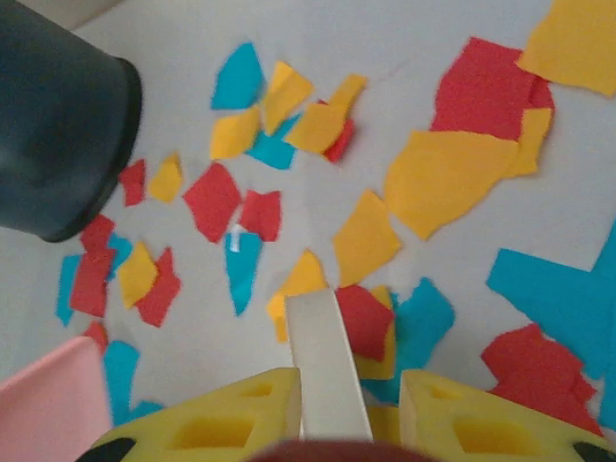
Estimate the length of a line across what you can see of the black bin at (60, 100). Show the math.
Real size ≈ 21.9 cm
Edges: (60, 28), (60, 240)
Apparent size = 240 - 28 = 212 px
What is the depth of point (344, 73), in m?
0.33
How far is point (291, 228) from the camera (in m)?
0.32
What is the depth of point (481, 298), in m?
0.23
